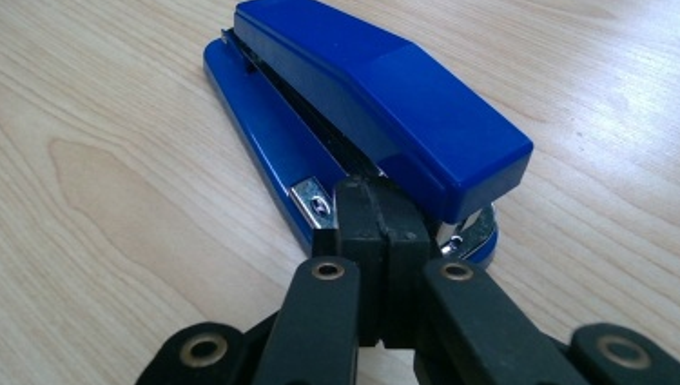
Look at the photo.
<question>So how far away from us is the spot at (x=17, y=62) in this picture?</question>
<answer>~7 inches.</answer>
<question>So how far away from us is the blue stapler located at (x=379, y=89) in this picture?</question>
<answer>~4 inches.</answer>
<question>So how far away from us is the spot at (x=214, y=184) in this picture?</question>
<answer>~6 inches.</answer>
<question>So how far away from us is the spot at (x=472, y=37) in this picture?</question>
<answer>~7 inches.</answer>
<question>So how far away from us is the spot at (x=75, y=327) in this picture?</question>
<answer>~4 inches.</answer>
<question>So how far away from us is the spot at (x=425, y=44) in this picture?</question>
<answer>~7 inches.</answer>
